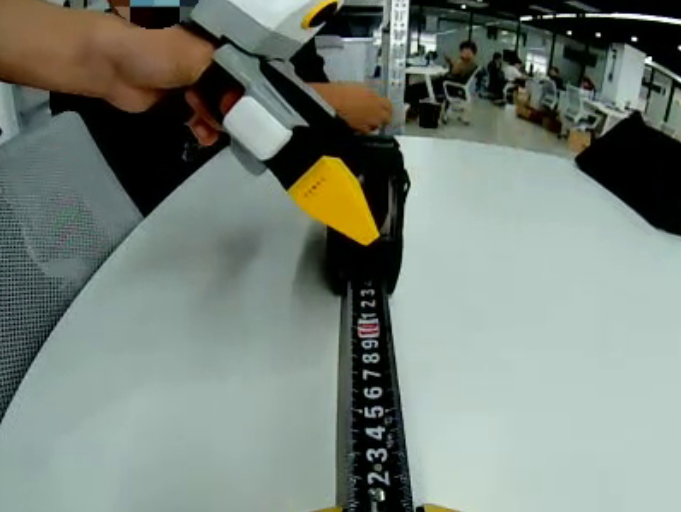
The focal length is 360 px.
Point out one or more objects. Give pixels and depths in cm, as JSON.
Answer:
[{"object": "case", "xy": [382, 262], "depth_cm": 21.1}, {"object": "blade", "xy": [375, 425], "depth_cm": 12.7}]

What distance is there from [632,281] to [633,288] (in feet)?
0.036

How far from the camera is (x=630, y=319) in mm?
191

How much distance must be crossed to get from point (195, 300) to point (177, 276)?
0.041 m

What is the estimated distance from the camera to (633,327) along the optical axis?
183 mm

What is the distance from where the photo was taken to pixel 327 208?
18.5 cm

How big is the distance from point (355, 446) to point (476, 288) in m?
0.146

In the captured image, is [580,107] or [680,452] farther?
[580,107]

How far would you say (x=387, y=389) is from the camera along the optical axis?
143mm

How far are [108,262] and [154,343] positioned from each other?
146 mm

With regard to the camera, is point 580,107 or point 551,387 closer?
point 551,387

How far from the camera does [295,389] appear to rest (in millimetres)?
164

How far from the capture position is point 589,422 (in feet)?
0.424

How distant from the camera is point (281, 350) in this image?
0.188 metres

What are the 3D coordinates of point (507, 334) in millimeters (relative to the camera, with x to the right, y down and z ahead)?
(95, 43, 187)

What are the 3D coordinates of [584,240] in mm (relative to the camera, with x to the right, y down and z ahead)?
(227, -25, 288)

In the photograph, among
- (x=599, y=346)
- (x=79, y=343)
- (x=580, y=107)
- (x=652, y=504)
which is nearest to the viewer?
(x=652, y=504)

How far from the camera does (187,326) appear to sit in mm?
210
